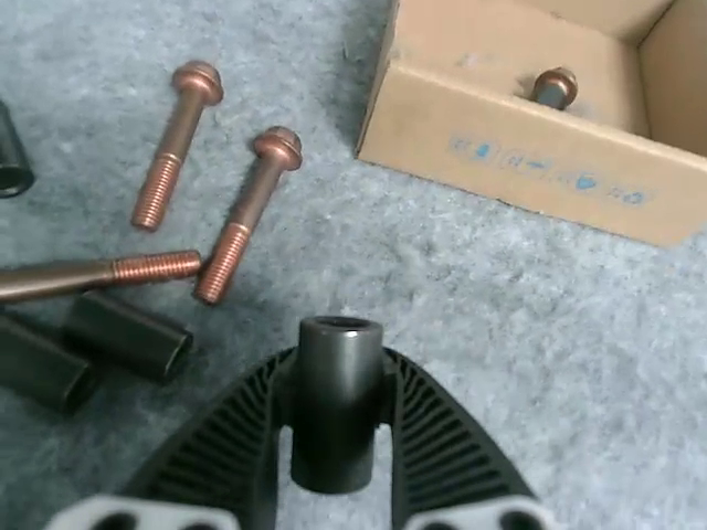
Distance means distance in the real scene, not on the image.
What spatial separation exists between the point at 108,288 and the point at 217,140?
0.073 metres

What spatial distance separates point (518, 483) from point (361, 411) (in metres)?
0.037

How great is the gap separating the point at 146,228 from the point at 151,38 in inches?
3.80

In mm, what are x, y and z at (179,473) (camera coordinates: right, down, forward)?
(-31, 34, 83)

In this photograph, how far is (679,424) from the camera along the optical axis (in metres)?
0.188

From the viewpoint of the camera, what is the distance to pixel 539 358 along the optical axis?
18.8cm

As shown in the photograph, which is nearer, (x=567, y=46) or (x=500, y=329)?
(x=500, y=329)

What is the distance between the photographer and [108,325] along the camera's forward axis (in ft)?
0.483

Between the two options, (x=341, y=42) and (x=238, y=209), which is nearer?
(x=238, y=209)

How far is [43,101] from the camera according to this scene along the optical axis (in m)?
0.191

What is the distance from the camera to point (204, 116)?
205 millimetres

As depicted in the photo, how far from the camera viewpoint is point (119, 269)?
6.37 inches

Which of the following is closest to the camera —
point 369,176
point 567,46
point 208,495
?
point 208,495

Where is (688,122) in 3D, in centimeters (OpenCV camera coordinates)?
(15.3, -6.8, 23.7)

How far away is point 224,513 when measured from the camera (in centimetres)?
7.3

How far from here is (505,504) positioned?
7.7cm

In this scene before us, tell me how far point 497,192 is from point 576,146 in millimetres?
39

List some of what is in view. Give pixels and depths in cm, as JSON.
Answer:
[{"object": "black sleeve", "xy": [333, 409], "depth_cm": 10.7}]
